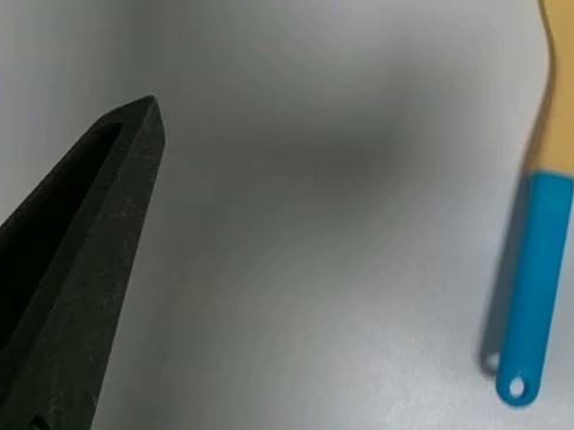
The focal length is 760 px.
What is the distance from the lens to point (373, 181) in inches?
10.29

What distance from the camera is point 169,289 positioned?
26.6 cm

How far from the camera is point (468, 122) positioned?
259mm

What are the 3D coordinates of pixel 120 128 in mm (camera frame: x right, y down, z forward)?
(-23, -12, 109)

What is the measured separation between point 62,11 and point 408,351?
168 mm

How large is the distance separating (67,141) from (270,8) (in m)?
0.08

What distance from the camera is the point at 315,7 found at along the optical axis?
26.2cm

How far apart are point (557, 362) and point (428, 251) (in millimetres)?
59

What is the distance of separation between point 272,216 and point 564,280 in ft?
0.34

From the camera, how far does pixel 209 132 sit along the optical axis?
0.868ft

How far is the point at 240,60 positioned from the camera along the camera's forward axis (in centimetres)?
26.3

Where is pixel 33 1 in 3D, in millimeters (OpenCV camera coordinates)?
(-87, -74, 268)

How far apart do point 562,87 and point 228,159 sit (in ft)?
0.39

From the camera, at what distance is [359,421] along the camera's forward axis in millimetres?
262

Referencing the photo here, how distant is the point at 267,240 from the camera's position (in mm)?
264

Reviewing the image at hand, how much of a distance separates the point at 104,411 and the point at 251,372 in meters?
0.05

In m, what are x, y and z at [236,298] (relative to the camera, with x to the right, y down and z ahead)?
(-0.016, 0.028, 0.264)

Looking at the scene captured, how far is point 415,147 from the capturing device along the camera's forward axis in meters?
0.26
